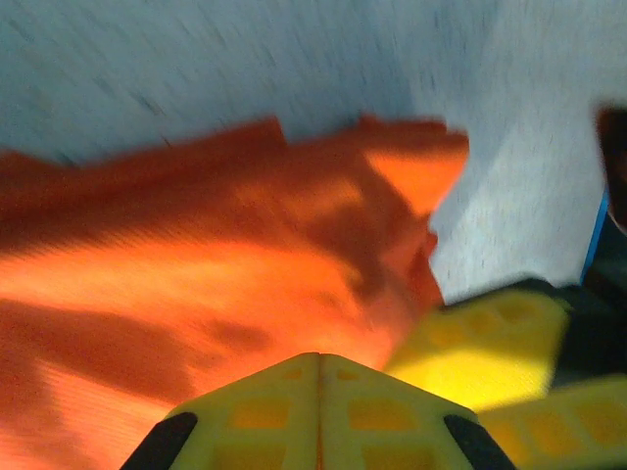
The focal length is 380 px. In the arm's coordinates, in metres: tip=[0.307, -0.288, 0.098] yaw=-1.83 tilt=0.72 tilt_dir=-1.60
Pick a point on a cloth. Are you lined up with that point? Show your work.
Cloth: at (196, 273)
Where the gripper would land if lowered vertically: (223, 299)
Gap right in the picture ≈ -0.009 m
Gap up in the picture ≈ 0.013 m
Picture right, in the arm's axes = (cos(yaw), sin(yaw)) = (cos(-1.83), sin(-1.83)) = (-0.256, -0.967)
Picture up, in the arm's axes = (-sin(yaw), cos(yaw)) = (0.967, -0.256)
Move = gap right × picture right + gap up × picture up = -0.009 × (-0.256, -0.967) + 0.013 × (0.967, -0.256) = (0.015, 0.005) m
New position = tip + move = (0.307, -0.288) + (0.015, 0.005) = (0.322, -0.283) m
Length of the move = √(0.015² + 0.005²) = 0.016 m
Lined up (within 0.02 m)? 0.016 < 0.02, so yes
